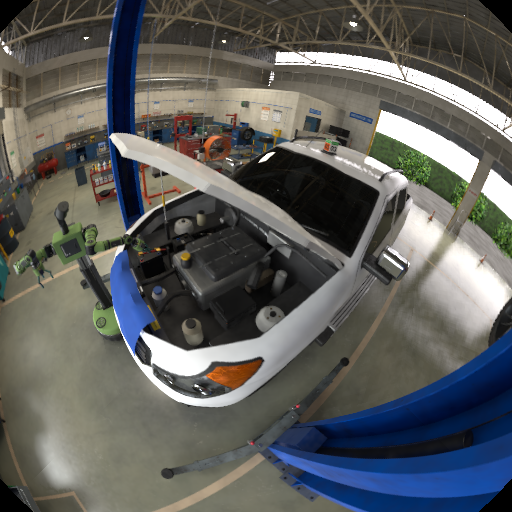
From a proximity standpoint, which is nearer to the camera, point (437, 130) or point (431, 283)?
point (431, 283)

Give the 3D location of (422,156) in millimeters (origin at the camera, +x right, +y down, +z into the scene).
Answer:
(15211, -9090, 12702)

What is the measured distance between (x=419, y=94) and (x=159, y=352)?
11.49 m

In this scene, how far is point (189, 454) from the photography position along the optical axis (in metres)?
1.14

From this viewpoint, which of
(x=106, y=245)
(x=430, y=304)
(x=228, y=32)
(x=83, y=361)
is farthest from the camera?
(x=228, y=32)

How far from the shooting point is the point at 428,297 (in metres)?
3.03

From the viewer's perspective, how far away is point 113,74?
1.12 meters

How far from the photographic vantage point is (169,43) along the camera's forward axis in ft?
17.44

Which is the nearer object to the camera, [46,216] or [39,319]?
[39,319]

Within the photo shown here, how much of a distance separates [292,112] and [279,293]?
7.48 meters

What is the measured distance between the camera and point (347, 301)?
2.30 metres

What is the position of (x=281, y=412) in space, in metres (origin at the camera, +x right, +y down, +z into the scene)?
(0.249, 1.529, 1.579)

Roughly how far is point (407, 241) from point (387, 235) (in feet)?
12.64

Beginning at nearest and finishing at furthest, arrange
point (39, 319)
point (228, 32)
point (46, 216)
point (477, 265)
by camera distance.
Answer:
1. point (39, 319)
2. point (46, 216)
3. point (477, 265)
4. point (228, 32)

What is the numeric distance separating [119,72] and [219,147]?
126.40 inches

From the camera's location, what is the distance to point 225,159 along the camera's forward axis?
7.610ft

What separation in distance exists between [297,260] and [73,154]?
10.02m

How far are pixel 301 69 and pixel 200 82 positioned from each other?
5966mm

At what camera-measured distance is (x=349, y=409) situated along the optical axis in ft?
5.25

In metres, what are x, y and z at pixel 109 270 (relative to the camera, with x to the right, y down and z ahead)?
(-2.202, 0.218, 2.522)

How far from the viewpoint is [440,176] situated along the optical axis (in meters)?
12.07

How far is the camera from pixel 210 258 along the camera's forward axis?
146.1 centimetres

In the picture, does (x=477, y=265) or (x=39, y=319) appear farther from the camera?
(x=477, y=265)
